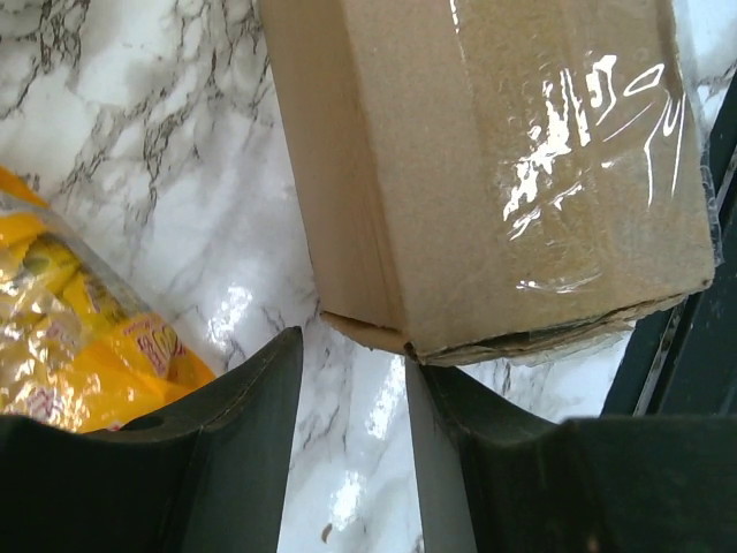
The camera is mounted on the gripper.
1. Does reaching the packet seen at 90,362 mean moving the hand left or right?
Left
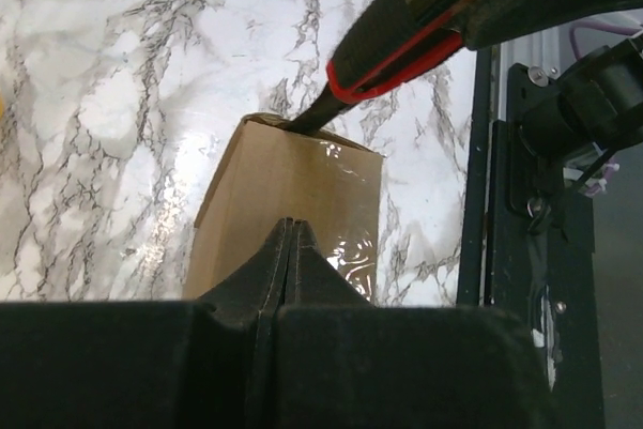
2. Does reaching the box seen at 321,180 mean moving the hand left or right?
Right
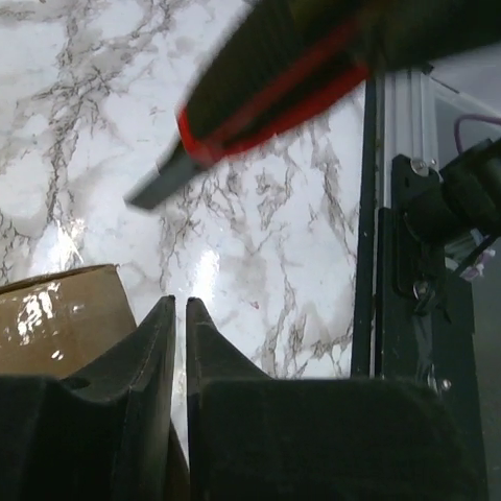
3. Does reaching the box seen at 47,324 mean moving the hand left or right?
Left
